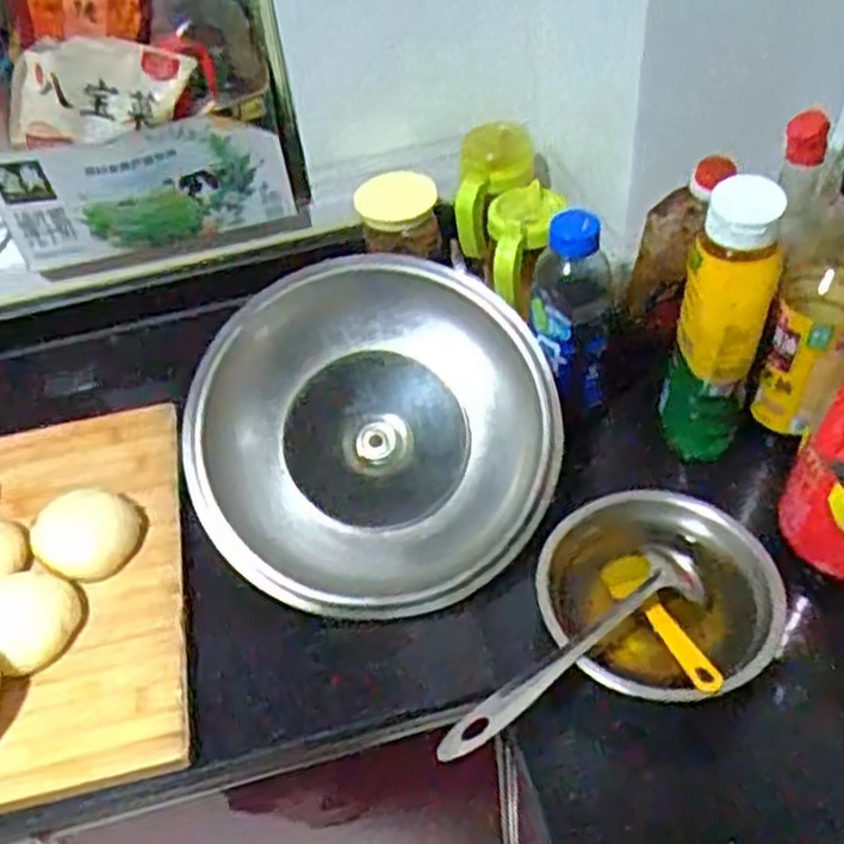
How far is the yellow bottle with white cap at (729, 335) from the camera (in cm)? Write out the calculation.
Edges: (758, 175), (686, 461)
Physical size ≈ 23.2 cm
Apparent size = √((758 - 686)² + (461 - 175)²) = 295 px
Focal length ≈ 870 px
Distance = focal length × physical size / apparent size = 870 × 23.2 / 295 = 68.4 cm
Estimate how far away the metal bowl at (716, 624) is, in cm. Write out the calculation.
Edges: (536, 596), (787, 598)
Physical size ≈ 18.0 cm
Apparent size = √((787 - 536)² + (598 - 596)²) = 251 px
Distance = focal length × physical size / apparent size = 870 × 18.0 / 251 = 62.4 cm
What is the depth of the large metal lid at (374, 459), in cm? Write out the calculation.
Edges: (181, 437), (565, 437)
Physical size ≈ 32.0 cm
Apparent size = 565 - 181 = 384 px
Distance = focal length × physical size / apparent size = 870 × 32.0 / 384 = 72.5 cm
